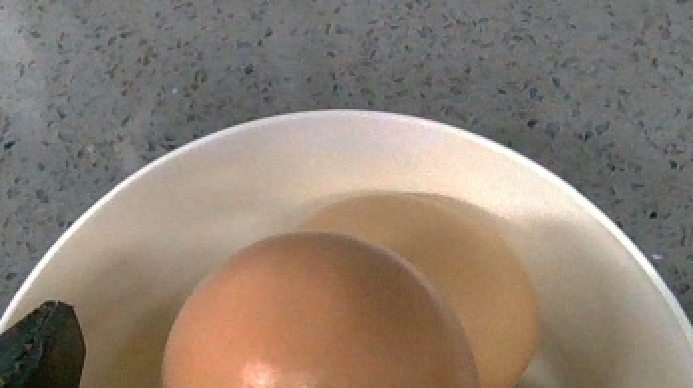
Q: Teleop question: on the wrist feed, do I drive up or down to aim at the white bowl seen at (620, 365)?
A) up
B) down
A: B)
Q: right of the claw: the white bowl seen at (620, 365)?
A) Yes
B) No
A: A)
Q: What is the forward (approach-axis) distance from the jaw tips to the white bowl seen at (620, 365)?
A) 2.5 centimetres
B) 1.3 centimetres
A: A)
